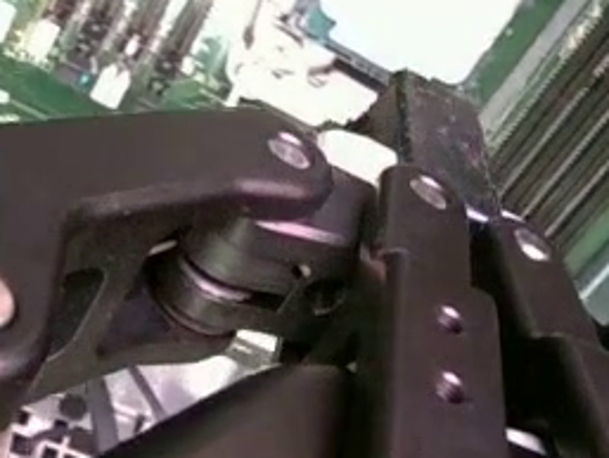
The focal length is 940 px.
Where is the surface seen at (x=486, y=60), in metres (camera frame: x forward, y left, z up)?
(0.246, -0.049, 0.045)

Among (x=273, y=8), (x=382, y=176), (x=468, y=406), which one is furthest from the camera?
(x=273, y=8)

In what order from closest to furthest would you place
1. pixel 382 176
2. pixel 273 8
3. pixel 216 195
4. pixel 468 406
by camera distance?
pixel 468 406
pixel 216 195
pixel 382 176
pixel 273 8

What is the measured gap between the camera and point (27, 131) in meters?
0.096

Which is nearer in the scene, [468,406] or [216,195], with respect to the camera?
[468,406]

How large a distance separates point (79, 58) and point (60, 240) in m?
0.164

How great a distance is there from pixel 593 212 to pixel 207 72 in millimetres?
118

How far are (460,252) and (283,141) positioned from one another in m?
0.026

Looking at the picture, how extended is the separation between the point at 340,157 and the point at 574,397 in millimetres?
55

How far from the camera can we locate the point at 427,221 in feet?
0.378

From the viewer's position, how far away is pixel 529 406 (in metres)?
0.105

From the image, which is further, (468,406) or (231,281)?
(231,281)

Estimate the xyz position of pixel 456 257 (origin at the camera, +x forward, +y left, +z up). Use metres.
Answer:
(0.111, -0.018, -0.003)

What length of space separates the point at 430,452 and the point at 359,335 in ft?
0.076

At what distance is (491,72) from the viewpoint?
0.249m

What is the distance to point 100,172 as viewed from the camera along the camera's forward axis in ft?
0.317

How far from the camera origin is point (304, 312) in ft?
0.394

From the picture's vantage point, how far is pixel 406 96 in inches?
6.20

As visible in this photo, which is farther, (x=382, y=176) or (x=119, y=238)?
(x=382, y=176)

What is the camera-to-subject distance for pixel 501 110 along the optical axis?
255mm

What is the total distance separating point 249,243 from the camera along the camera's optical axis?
11.2 centimetres

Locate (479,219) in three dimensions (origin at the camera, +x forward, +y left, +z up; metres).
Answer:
(0.131, -0.025, 0.001)

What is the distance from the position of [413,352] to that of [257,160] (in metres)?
0.035
